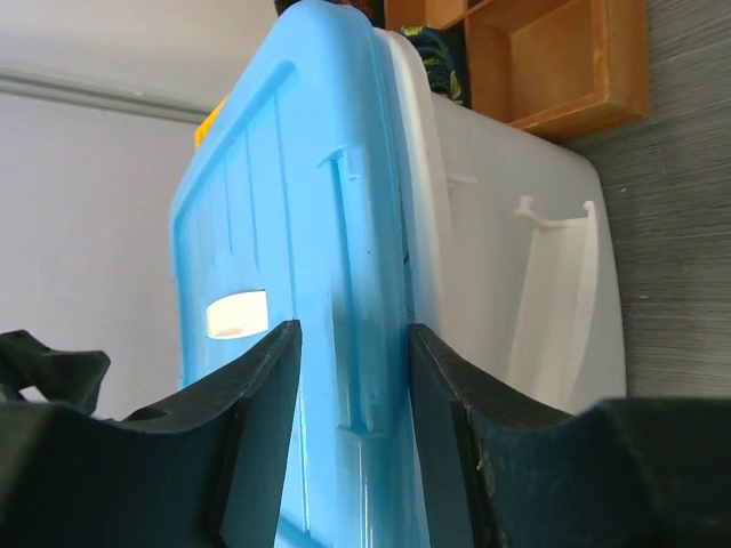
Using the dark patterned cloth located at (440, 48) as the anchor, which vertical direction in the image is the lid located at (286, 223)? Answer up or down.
down
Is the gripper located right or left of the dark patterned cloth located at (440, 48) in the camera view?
left
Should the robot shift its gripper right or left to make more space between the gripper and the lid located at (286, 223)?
right
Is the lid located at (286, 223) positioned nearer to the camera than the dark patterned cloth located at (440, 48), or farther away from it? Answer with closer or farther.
closer
